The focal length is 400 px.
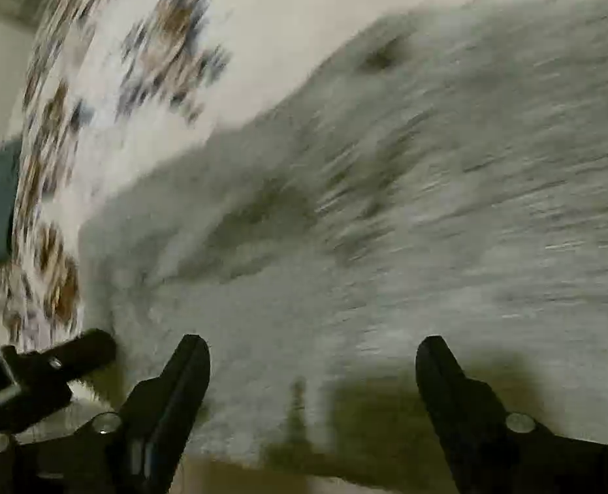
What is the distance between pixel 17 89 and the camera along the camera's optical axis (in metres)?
1.124

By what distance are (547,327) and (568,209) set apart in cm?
5.5

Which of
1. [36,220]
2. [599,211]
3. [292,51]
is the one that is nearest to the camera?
[599,211]

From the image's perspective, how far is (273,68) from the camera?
11.35 inches

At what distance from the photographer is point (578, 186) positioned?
153 mm

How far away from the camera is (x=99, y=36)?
1.857 ft

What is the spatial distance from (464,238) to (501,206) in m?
0.024

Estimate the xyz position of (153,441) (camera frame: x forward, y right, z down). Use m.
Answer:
(0.074, -0.032, 0.041)

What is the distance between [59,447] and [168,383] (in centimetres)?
3.3

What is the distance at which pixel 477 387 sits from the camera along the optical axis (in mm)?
88

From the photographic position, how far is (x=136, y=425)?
0.078 m

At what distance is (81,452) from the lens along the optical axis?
66 millimetres

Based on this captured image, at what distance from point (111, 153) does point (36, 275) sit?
290 mm

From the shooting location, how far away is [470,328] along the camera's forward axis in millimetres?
176

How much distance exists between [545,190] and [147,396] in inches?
7.09

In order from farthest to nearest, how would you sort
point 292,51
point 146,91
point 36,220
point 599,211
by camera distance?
point 36,220 → point 146,91 → point 292,51 → point 599,211

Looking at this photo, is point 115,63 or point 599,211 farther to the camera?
point 115,63

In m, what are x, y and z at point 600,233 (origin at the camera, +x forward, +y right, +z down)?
(0.144, 0.132, -0.005)

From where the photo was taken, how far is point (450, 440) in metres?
0.080

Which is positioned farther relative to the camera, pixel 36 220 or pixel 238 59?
pixel 36 220

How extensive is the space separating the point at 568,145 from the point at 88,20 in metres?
0.859

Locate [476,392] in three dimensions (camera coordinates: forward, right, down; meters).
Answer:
(0.087, 0.041, 0.035)

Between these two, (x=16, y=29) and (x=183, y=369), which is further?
(x=16, y=29)
